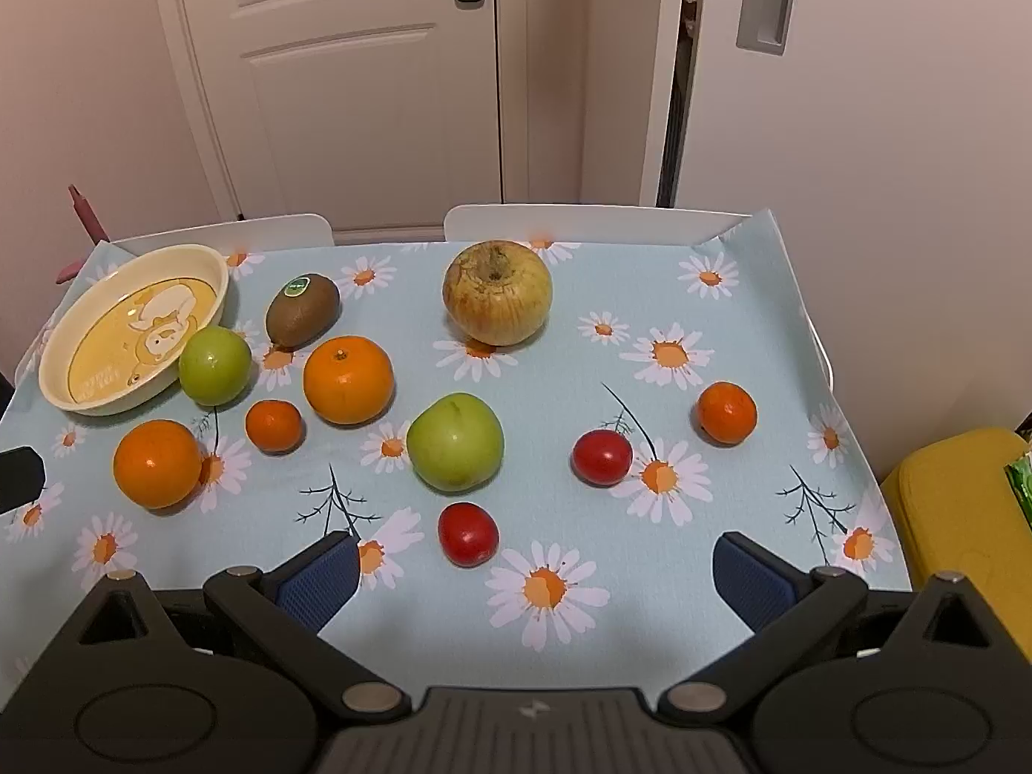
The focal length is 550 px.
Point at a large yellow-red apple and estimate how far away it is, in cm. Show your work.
Position in the image: (496, 292)
Edge pixels: (442, 290), (552, 297)
Span in the image = √((552 - 442)² + (297 - 290)²) = 110 px
True span ≈ 7.2 cm
Depth = focal length · true span / span in the image = 550 · 7.2 / 110 = 36.0 cm
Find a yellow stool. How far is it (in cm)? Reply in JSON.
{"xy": [984, 535], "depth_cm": 60.5}
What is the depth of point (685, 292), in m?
0.423
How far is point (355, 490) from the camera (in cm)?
31.0
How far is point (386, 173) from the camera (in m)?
1.294
